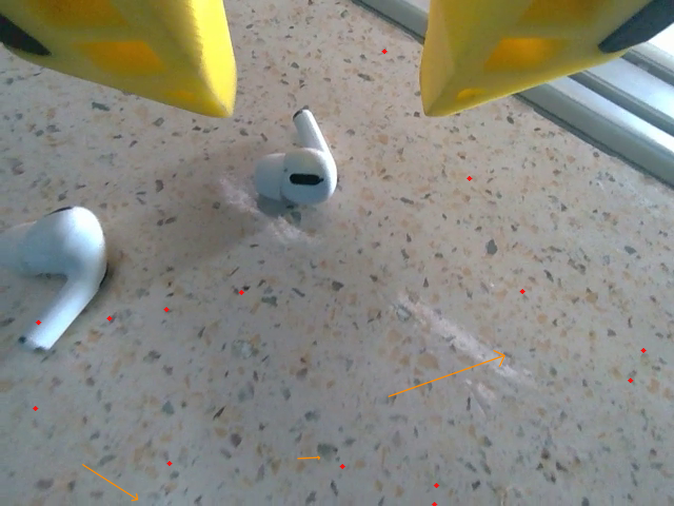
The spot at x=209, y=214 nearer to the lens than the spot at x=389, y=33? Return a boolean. True
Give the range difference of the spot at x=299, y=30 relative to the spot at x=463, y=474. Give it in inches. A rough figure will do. 2 inches
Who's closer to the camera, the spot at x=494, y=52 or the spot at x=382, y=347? The spot at x=494, y=52
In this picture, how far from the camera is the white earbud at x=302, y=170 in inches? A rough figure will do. 4 inches
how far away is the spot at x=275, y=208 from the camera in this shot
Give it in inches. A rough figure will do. 5 inches
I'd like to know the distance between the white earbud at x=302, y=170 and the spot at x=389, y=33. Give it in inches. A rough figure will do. 3 inches
